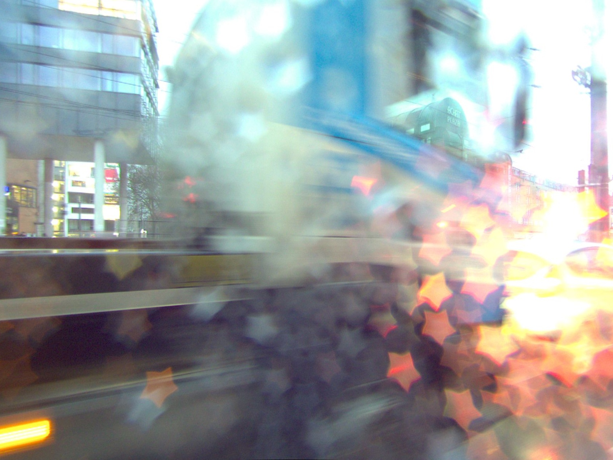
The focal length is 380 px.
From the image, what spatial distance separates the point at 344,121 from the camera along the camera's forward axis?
1513mm

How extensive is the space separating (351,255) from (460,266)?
0.77 m

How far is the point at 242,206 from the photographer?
55.2 inches

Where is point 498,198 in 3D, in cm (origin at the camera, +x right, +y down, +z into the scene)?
(115, -18, 230)

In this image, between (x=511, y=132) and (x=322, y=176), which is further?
(x=511, y=132)

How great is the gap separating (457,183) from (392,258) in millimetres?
658

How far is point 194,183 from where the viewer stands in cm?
212

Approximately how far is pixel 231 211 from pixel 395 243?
0.78 meters

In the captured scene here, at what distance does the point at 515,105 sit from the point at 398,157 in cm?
88

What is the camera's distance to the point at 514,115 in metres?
2.18

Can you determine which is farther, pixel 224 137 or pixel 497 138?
pixel 497 138

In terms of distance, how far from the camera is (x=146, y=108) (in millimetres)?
2746

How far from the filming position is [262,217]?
1.30 metres

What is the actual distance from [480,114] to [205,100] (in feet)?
5.37

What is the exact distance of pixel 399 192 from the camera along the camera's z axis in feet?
5.91

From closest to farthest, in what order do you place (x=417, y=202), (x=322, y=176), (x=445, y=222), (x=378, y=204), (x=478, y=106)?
(x=322, y=176) < (x=378, y=204) < (x=417, y=202) < (x=445, y=222) < (x=478, y=106)

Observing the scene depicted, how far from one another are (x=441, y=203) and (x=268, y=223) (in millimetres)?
1119

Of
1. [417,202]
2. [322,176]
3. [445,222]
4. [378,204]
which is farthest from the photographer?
[445,222]

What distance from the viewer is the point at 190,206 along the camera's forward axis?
2.05m

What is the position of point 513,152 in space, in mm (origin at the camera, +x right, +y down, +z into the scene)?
(1194, -432, 2226)

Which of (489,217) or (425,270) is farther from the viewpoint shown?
(489,217)

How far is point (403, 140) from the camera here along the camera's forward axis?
1809mm

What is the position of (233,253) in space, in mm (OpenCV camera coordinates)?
(-340, 104, 1741)
